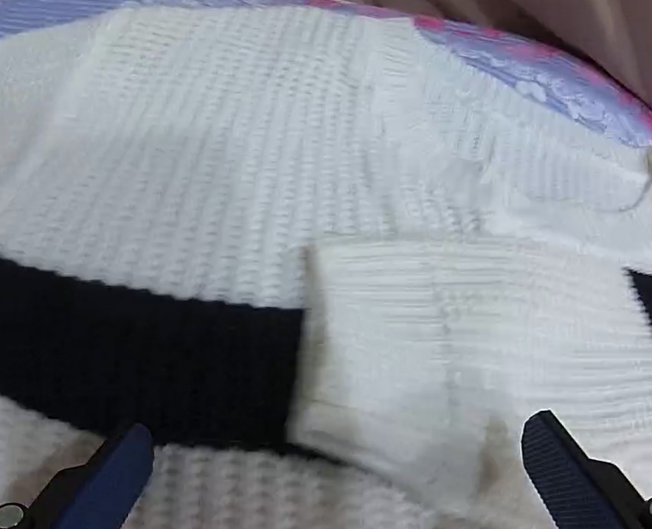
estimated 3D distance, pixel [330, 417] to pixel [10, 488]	0.086 m
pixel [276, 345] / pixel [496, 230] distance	0.104 m
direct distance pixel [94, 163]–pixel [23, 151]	0.030 m
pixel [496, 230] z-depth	0.175 m
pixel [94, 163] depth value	0.143 m
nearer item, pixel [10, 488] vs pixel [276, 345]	Pixel [10, 488]
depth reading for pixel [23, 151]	0.137 m
